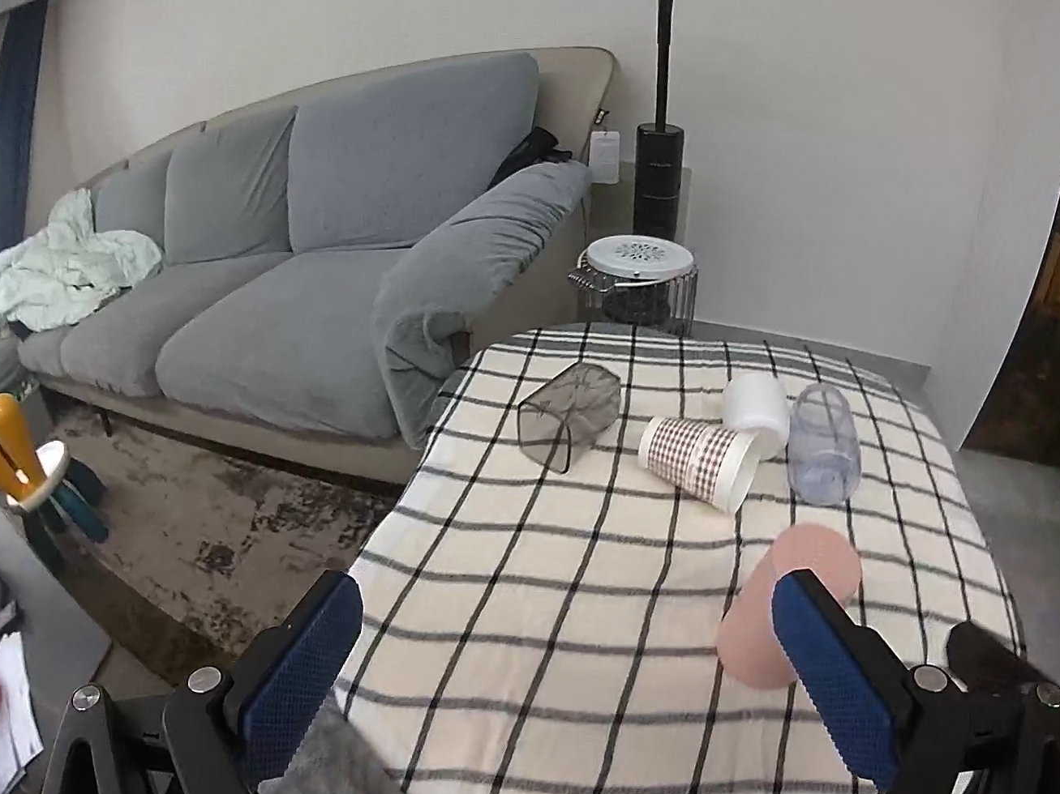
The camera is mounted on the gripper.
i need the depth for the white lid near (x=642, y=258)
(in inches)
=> Depth: 30.2 in.
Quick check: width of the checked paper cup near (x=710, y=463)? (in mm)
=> roughly 60 mm
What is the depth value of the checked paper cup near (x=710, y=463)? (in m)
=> 0.390 m from the camera.
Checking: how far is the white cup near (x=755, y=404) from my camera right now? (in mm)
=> 442 mm from the camera.
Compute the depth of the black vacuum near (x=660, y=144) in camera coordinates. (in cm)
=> Looks like 96.9 cm.
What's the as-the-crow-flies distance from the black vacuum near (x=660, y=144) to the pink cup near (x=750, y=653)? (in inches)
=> The distance is about 41.3 in.
